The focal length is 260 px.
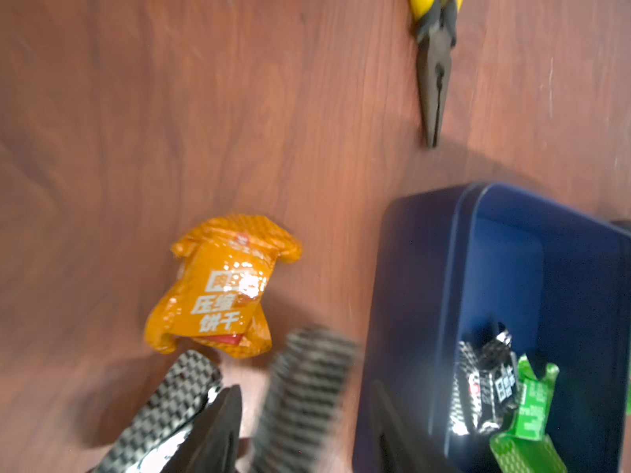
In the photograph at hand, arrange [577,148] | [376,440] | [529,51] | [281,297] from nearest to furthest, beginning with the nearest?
[376,440] < [281,297] < [529,51] < [577,148]

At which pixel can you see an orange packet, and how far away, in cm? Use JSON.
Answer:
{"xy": [218, 286], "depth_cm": 10.5}

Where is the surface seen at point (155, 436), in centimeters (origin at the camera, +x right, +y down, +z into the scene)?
(-6.4, 7.5, 10.2)

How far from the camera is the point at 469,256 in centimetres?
11.9

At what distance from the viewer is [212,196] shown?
0.131m

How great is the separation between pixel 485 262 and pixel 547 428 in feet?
0.474

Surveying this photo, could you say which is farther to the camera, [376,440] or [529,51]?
[529,51]

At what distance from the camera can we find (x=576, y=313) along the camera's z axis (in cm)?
22.2

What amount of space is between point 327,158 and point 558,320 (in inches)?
9.52

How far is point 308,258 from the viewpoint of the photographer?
15.2cm

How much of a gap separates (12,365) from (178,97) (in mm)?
125

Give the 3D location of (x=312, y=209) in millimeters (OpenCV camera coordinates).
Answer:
(-2, -14, 154)

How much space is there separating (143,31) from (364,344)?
0.632 ft

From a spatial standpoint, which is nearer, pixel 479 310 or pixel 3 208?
pixel 3 208

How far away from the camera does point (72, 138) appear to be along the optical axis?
10.9cm

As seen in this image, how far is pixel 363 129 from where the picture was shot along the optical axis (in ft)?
0.554

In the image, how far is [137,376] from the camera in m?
0.118

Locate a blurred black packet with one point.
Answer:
(305, 412)

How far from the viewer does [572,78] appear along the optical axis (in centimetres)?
27.7
